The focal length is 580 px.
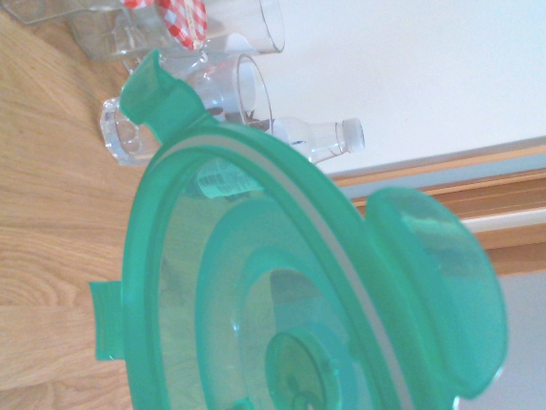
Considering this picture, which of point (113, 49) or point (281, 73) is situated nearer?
point (113, 49)

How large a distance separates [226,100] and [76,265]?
0.171 m

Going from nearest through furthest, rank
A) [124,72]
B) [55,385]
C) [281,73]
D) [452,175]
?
[55,385] → [124,72] → [281,73] → [452,175]

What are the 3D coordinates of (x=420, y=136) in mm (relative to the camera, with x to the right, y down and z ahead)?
(235, -108, 917)

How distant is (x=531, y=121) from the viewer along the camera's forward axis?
0.867 metres

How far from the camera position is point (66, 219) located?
439mm

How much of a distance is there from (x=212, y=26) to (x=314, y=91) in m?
0.311

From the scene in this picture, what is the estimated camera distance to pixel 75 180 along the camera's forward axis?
460mm

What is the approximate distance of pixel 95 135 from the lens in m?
0.497

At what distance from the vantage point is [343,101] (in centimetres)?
84.1

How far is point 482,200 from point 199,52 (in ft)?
2.494

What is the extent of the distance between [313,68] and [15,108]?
0.451 metres

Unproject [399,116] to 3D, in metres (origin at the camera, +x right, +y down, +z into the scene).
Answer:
(0.191, -0.133, 0.868)

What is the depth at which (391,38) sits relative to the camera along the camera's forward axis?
720mm

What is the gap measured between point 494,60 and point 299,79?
25.5 centimetres

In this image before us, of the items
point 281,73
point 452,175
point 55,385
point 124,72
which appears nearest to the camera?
point 55,385

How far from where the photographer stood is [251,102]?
499 millimetres

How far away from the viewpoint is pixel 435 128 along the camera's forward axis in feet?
2.926

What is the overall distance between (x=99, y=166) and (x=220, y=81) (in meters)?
0.129

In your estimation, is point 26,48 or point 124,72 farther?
point 124,72

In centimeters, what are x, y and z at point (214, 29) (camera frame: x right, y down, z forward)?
(-5.4, -16.2, 53.2)

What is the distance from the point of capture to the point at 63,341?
41.3cm
